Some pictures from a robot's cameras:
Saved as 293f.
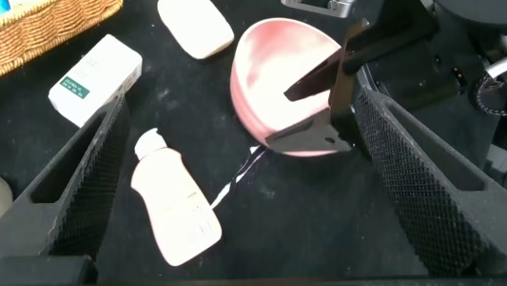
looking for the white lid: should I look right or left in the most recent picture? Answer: Left.
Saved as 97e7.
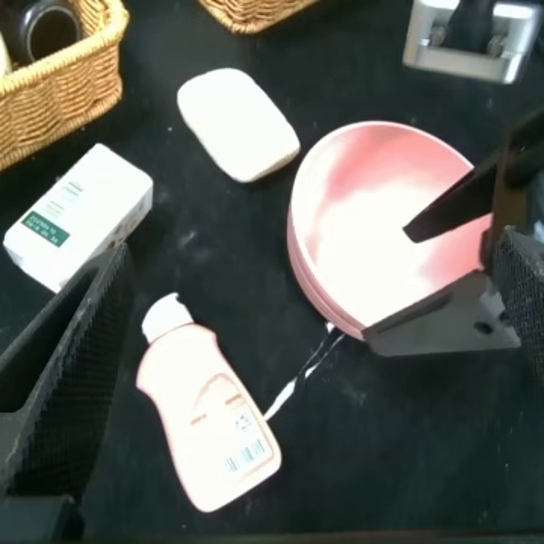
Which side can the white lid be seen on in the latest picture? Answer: Left.
